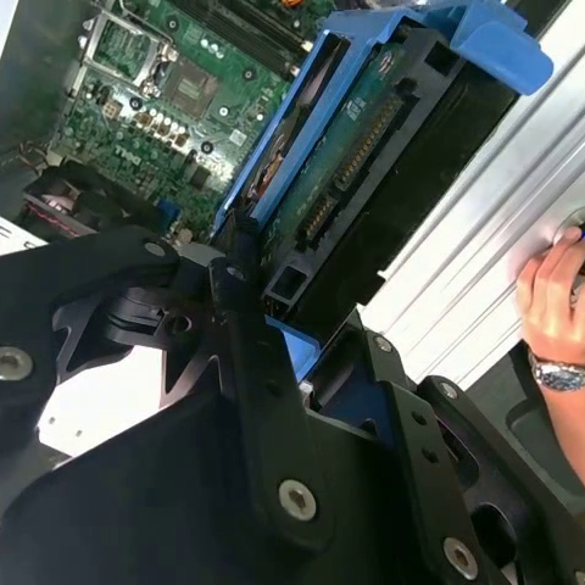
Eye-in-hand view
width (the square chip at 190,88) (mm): 41
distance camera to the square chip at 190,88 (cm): 42.6
